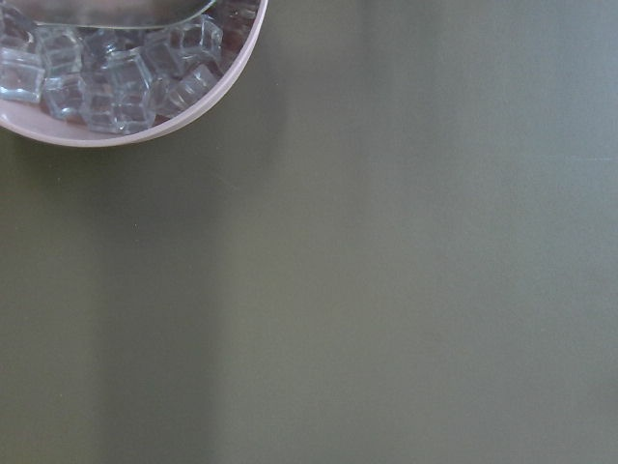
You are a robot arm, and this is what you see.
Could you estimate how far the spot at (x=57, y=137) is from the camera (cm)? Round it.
Roughly 24 centimetres.
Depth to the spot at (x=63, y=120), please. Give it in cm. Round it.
Roughly 29 centimetres.
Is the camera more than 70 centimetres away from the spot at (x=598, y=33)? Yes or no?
No.
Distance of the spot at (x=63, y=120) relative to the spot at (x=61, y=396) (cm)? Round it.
Roughly 21 centimetres.
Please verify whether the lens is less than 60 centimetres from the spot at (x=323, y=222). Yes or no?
Yes.
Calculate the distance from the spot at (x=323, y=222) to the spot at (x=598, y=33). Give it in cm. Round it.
Roughly 25 centimetres.
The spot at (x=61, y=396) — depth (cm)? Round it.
Roughly 34 centimetres.
